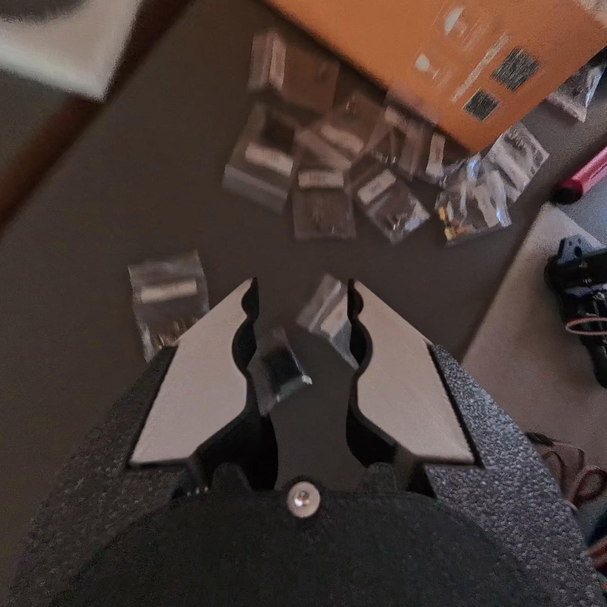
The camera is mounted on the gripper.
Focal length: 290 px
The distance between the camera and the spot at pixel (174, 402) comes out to 2.9 inches.
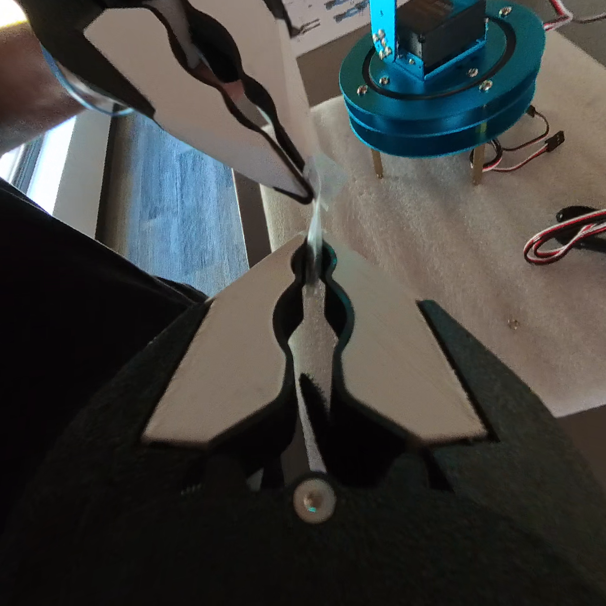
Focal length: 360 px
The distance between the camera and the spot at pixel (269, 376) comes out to 3.0 inches.
